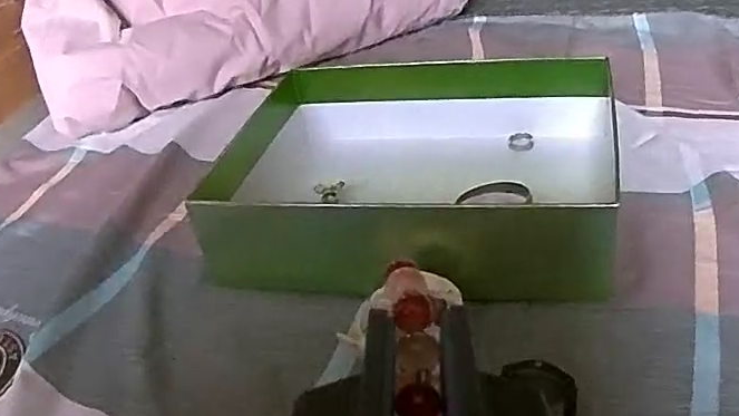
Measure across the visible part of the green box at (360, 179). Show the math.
Real span ≈ 29.9 cm
Edges: (204, 179), (618, 179)
Span in the image = 618 - 204 = 414 px
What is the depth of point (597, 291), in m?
0.396
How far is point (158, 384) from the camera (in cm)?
38.4
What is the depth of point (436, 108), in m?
0.583
